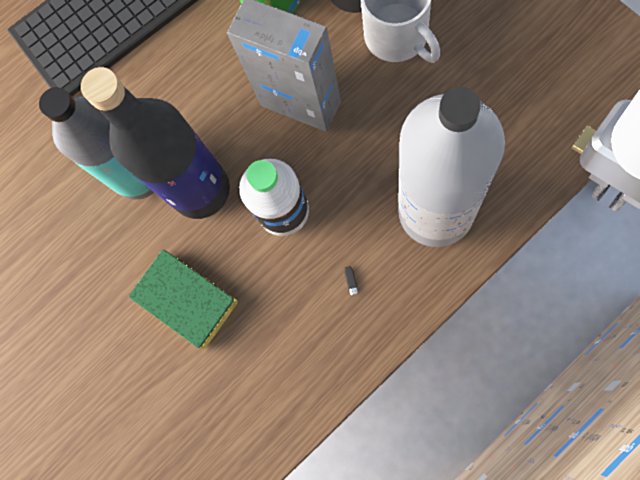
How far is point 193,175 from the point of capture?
73.2 centimetres

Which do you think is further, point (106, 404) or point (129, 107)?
point (106, 404)

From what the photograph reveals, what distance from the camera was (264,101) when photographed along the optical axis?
0.855 m

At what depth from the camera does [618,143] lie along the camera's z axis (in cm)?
52.8

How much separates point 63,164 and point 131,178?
0.463 feet

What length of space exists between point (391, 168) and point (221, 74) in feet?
0.811

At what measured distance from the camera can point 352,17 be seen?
89.1 centimetres

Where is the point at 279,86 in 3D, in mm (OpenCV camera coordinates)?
(-45, -169, 780)

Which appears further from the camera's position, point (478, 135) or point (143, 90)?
point (143, 90)

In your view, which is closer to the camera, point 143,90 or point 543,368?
point 143,90

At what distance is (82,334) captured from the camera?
0.841m

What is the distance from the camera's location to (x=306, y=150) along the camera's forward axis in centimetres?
86.0

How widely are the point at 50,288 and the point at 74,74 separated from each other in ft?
0.887

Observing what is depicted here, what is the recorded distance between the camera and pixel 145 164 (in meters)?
0.666

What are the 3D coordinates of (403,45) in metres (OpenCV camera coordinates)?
(0.098, -0.228, 0.832)

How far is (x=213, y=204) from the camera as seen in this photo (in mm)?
829

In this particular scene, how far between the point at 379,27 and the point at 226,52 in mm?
210

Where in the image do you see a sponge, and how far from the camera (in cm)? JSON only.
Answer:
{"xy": [183, 299], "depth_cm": 81.0}
